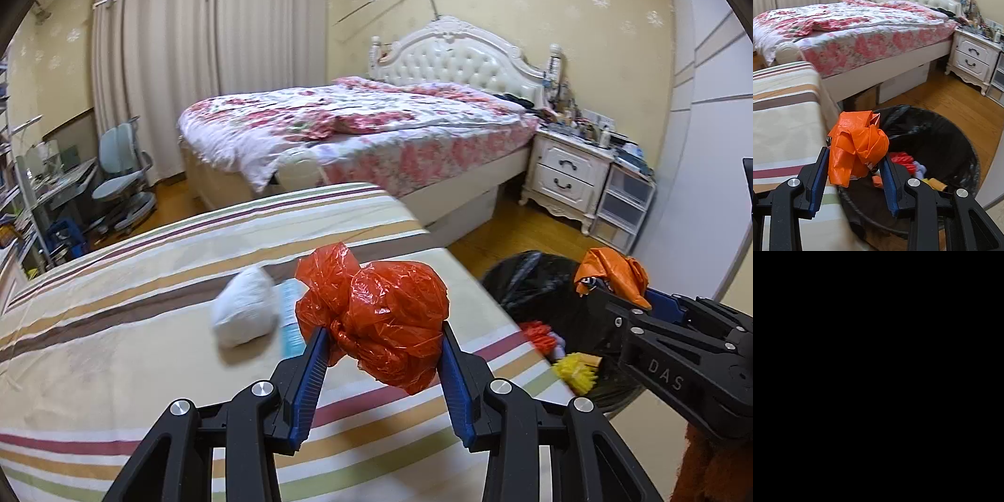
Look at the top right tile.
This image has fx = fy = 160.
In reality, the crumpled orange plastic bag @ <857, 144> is 3.6 cm wide.
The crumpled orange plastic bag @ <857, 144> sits 9.8 cm from the camera.
